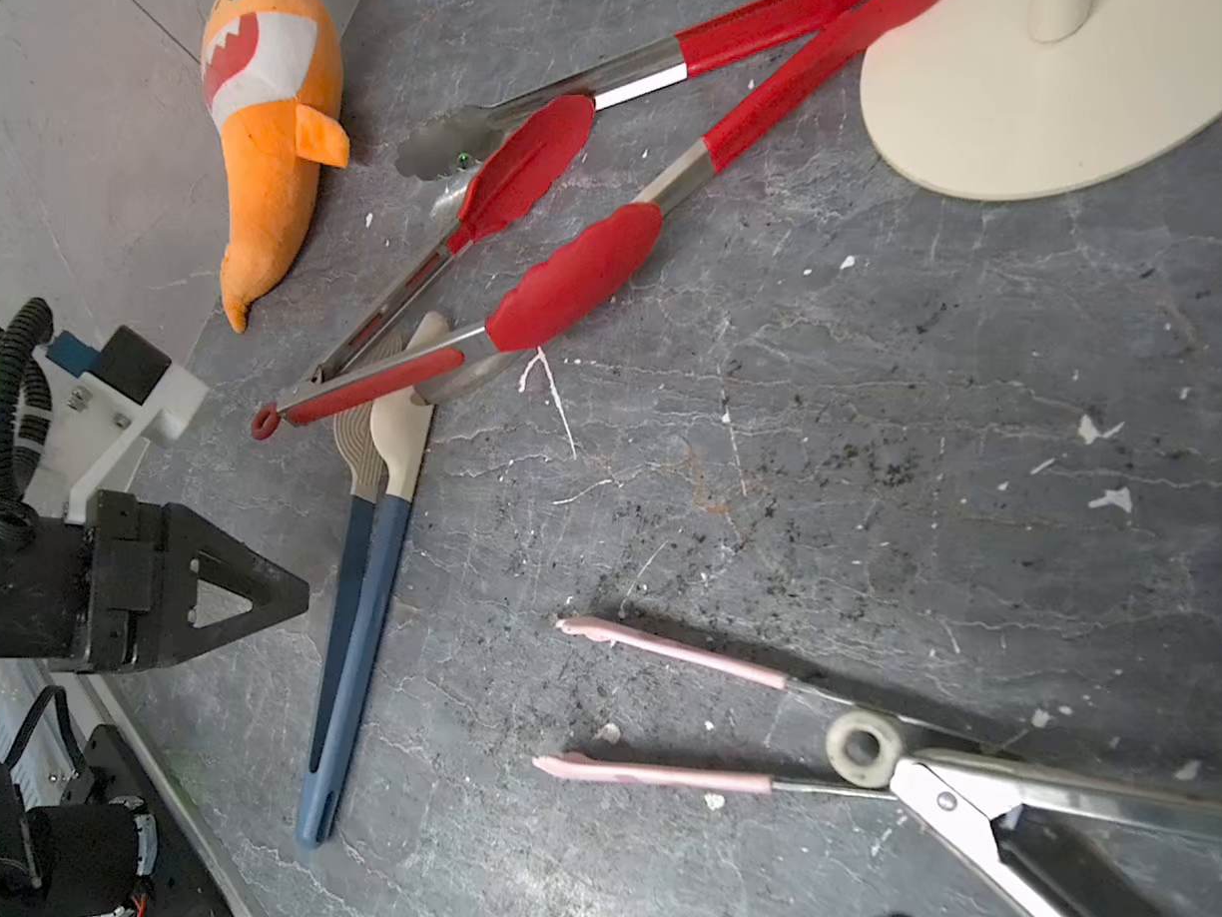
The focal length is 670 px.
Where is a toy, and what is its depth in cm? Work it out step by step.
Location: (271, 43)
Edge pixels: (223, 151), (347, 140)
Apparent size = √((347 - 223)² + (151 - 140)²) = 124 px
Actual size ≈ 8.5 cm
Depth = focal length · actual size / apparent size = 670 · 8.5 / 124 = 45.9 cm
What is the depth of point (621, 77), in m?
0.354
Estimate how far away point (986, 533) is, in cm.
23.9
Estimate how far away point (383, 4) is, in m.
0.528
